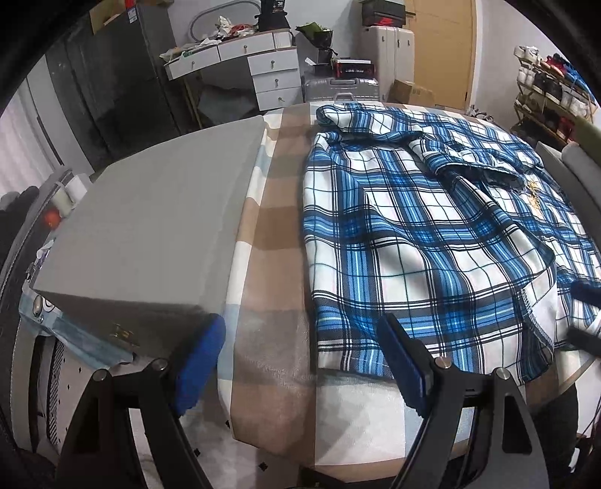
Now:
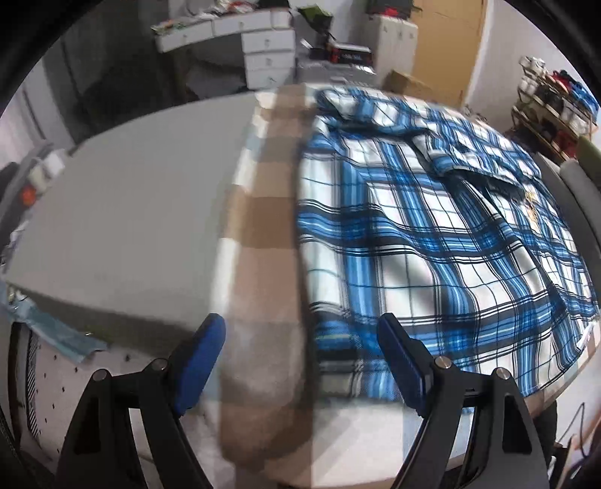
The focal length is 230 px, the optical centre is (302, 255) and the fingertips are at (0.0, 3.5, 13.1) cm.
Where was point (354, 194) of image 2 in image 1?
[351, 197]
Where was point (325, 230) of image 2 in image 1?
[325, 230]
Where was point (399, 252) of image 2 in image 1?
[392, 243]
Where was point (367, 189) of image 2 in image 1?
[363, 192]
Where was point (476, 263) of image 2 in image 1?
[471, 249]
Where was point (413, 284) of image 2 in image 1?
[407, 271]
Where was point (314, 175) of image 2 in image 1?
[316, 184]
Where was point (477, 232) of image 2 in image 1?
[473, 222]
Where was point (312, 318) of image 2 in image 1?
[313, 305]
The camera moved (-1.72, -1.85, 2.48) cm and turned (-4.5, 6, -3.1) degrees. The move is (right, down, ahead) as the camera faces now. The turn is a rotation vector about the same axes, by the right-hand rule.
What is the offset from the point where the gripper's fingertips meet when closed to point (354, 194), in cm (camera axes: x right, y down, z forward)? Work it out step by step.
Same point in image 1: (351, 197)
Lens distortion: small
Corrected for the turn = (351, 197) rotated by (4.5, -6, 3.1) degrees = (331, 181)
Parallax in x = 331 − 354 = -23 px
Pixels from centre = 331 − 302 = 29 px
Depth = (focal length × move right − pixels from centre × move ahead) ÷ parallax = (230 × (-1.72) − 29 × 2.48) ÷ (-23) = (-395.6 − 71.92) ÷ (-23) = -467.52 ÷ (-23) = 20.3 cm
Right of the camera ≈ 4.8 cm
Down from the camera ≈ -5.7 cm
From the fingertips = (right, down, depth) − fingertips = (4.8, -5.7, 20.3) − (0.0, 3.5, 13.1) = (4.8, -9.2, 7.2) cm
Between the fingers? no
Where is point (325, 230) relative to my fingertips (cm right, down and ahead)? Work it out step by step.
Same point in image 1: (325, 230)
Lens distortion: small
Corrected for the turn = (325, 230) rotated by (4.5, -6, 3.1) degrees = (303, 212)
Parallax in x = 303 − 325 = -22 px
Pixels from centre = 303 − 302 = 1 px
Depth = (focal length × move right − pixels from centre × move ahead) ÷ parallax = (230 × (-1.72) − 1 × 2.48) ÷ (-22) = (-395.6 − 2.48) ÷ (-22) = -398.08 ÷ (-22) = 18.1 cm
Right of the camera = (x − centre x) × depth ÷ focal length = (325 − 302) × 18.1 ÷ 230 = 1.8 cm
Down from the camera = (y − centre y) × depth ÷ focal length = (230 − 255) × 18.1 ÷ 230 = -2.0 cm
From the fingertips = (right, down, depth) − fingertips = (1.8, -2.0, 18.1) − (0.0, 3.5, 13.1) = (1.8, -5.5, 5.0) cm
Between the fingers? no
